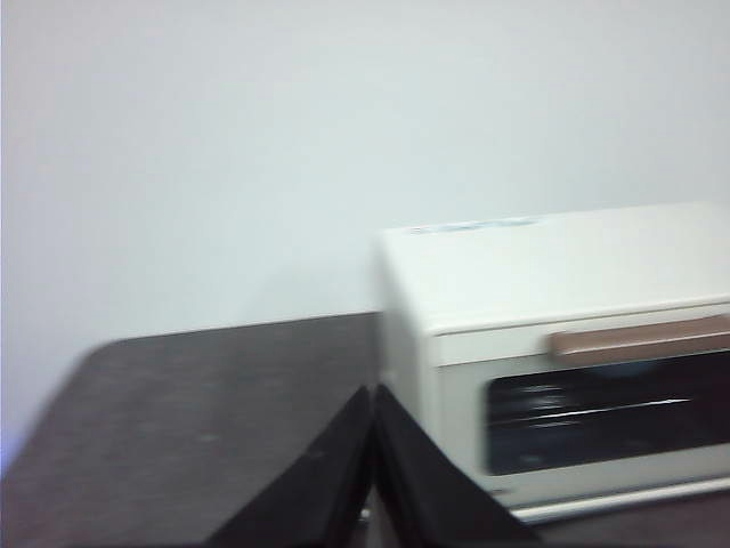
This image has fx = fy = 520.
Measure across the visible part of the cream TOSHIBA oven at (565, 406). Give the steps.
Physical size ≈ 27.1 cm
Edges: (549, 214), (574, 512)
Apparent size = √((574 - 549)² + (512 - 214)²) = 299 px
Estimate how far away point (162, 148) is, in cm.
66.5
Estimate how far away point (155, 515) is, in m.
0.461
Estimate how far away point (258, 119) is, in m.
0.666
